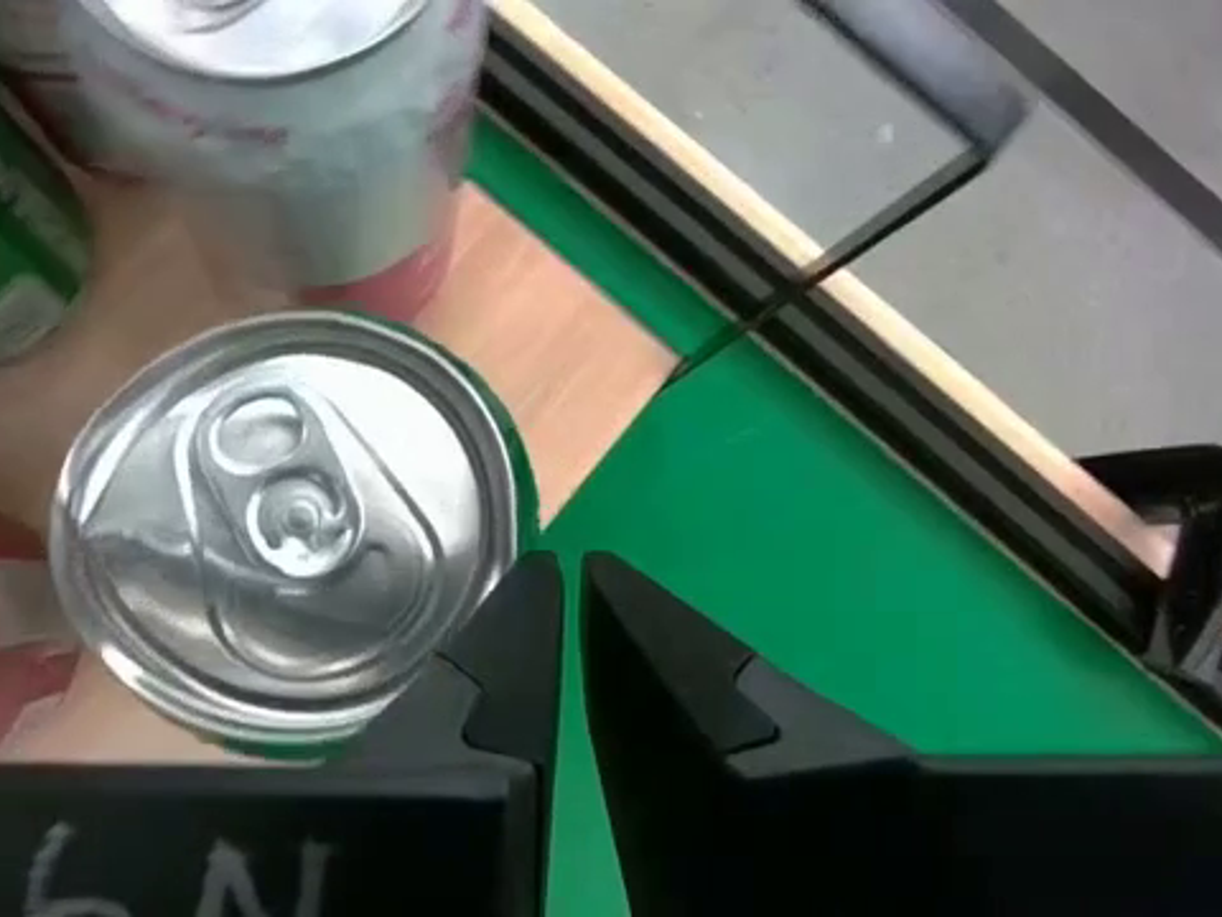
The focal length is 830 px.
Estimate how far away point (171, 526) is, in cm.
11.2
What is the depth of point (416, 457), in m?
0.115
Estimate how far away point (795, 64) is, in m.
1.254
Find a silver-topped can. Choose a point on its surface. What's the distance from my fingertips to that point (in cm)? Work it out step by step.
Where the fingertips would meet: at (582, 596), depth ≈ 10.9 cm
Silver-topped can: at (296, 505), depth ≈ 11.1 cm
Ahead = object depth − fingertip depth = 11.1 − 10.9 = 0.2 cm
Right of the fingertips ≈ -3.8 cm
Down from the fingertips ≈ -1.2 cm
Straight-line distance = √(ahead² + right² + down²) = √(0.2² + (-3.8)² + (-1.2)²) = 4.0 cm
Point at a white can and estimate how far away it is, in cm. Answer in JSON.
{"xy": [286, 103], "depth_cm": 11.5}
